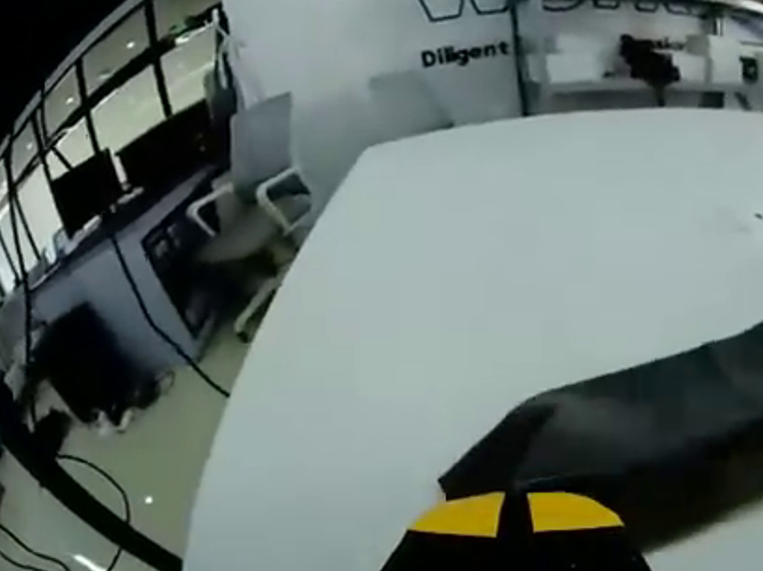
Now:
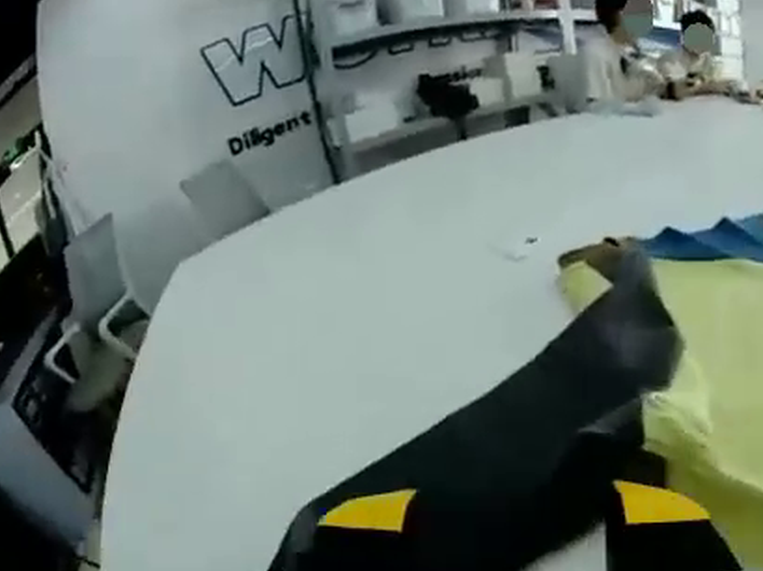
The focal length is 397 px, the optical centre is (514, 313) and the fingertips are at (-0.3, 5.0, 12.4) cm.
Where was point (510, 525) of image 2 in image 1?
[741, 460]
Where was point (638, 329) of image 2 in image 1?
out of view
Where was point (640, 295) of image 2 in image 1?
out of view
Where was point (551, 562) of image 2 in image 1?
[757, 507]
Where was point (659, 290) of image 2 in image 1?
out of view
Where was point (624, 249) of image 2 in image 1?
out of view
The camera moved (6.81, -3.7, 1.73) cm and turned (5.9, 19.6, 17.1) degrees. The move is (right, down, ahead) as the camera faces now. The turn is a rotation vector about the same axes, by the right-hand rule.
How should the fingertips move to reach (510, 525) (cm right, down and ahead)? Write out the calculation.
In image 1: (741, 460)
Lens distortion: too large to triangulate
Depth by eye ≈ 15.3 cm
Right of the camera ≈ -0.2 cm
Down from the camera ≈ 9.1 cm
From the fingertips = (right, down, depth) - fingertips = (-0.2, 9.1, 15.3) - (-0.3, 5.0, 12.4) = (0.1, 4.1, 2.9) cm
Between the fingers? no
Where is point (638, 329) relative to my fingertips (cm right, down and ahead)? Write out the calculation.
In image 1: out of view, so can't triangulate
Depth by eye ≈ 23.6 cm
Right of the camera ≈ 7.7 cm
Down from the camera ≈ 1.0 cm
From the fingertips = (right, down, depth) - fingertips = (7.7, 1.0, 23.6) - (-0.3, 5.0, 12.4) = (8.0, -4.0, 11.2) cm
Between the fingers? no
